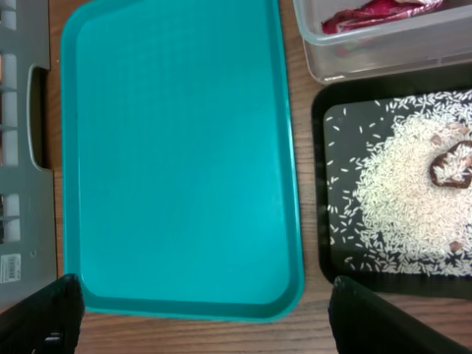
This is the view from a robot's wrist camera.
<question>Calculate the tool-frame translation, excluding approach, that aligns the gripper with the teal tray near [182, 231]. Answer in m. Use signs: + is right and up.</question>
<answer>[-0.028, -0.145]</answer>
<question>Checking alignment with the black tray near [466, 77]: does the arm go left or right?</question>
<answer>right</answer>
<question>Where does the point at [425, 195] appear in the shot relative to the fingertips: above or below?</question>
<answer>above</answer>
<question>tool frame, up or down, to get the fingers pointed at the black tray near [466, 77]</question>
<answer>up</answer>
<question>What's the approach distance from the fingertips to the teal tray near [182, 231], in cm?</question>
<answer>24.3</answer>
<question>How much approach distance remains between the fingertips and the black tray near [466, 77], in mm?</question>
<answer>222</answer>
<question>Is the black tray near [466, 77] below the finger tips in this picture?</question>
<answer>no</answer>
